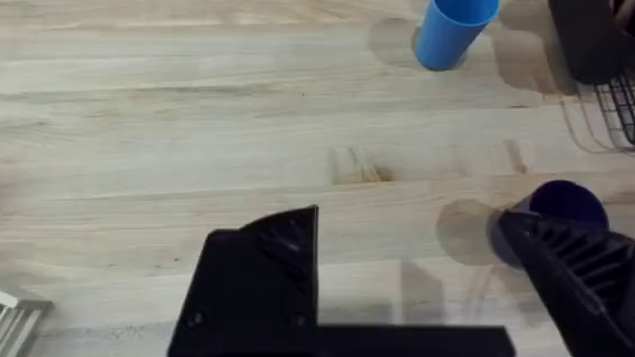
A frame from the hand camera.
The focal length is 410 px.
At what distance from the camera does the navy cup @ (x=564, y=202) appear? Reply in plain English. The camera sees the navy cup @ (x=564, y=202) at a depth of 0.379 m.
Which is farther from the spot the photo was taken from, the spot at pixel (x=332, y=95) or the spot at pixel (x=535, y=301)? Reply in plain English. Ranking the spot at pixel (x=332, y=95) and the spot at pixel (x=535, y=301) by depth, the farther comes out as the spot at pixel (x=332, y=95).
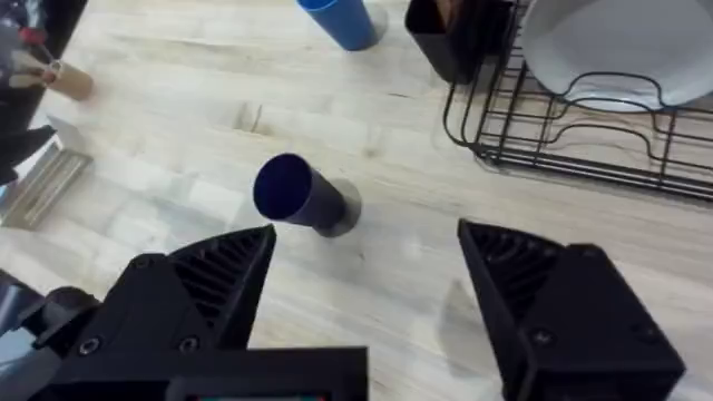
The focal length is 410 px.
At what distance from the camera does the navy cup @ (x=295, y=192) appear? Reply in plain English. The camera sees the navy cup @ (x=295, y=192) at a depth of 0.499 m.
Which is farther from the spot the photo was taken from, the spot at pixel (x=97, y=177) or the spot at pixel (x=475, y=105)? Reply in plain English. Ranking the spot at pixel (x=97, y=177) and the spot at pixel (x=475, y=105) by depth, the farther comes out as the spot at pixel (x=97, y=177).
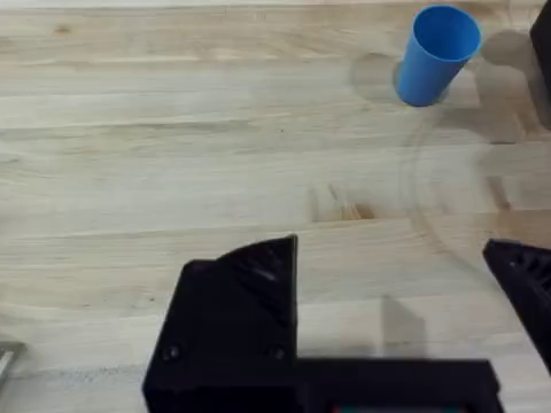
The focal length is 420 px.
At what distance from the camera does the spot at pixel (x=265, y=232) appear? Reply in plain English. The camera sees the spot at pixel (x=265, y=232) at a depth of 0.476 m.
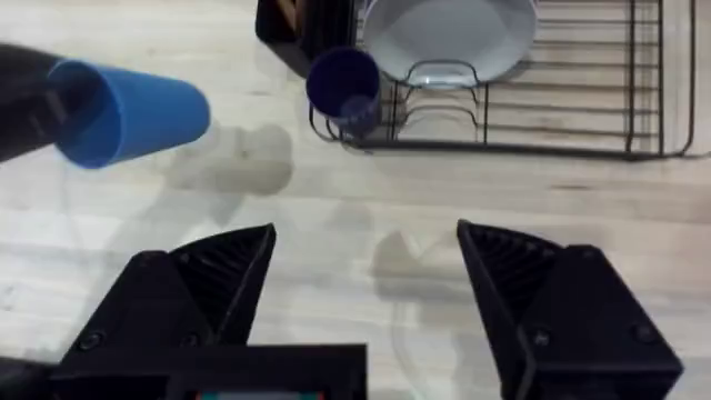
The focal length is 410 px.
At what distance from the camera does the held cup @ (x=140, y=113) appear? Reply in plain English. The camera sees the held cup @ (x=140, y=113) at a depth of 0.293 m.
